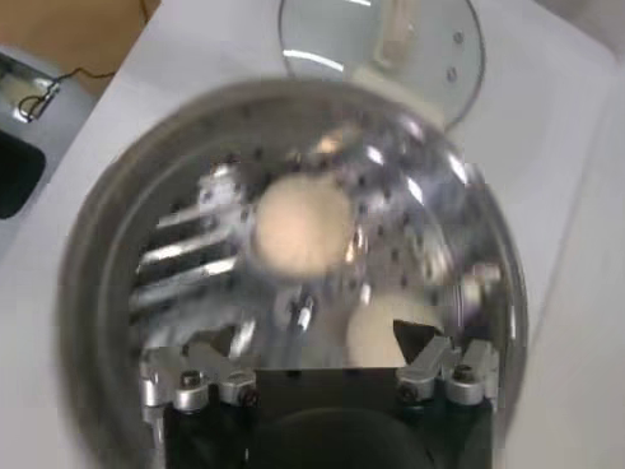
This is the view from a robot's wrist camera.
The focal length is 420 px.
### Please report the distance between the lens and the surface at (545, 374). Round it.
About 0.53 m.

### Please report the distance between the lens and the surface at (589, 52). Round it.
About 0.63 m.

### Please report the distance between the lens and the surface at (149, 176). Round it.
About 0.29 m.

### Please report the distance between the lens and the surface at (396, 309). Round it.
About 0.33 m.

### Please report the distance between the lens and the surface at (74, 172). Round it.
About 0.45 m.

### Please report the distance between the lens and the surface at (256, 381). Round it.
About 0.16 m.

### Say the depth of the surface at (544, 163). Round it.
Its depth is about 0.58 m.

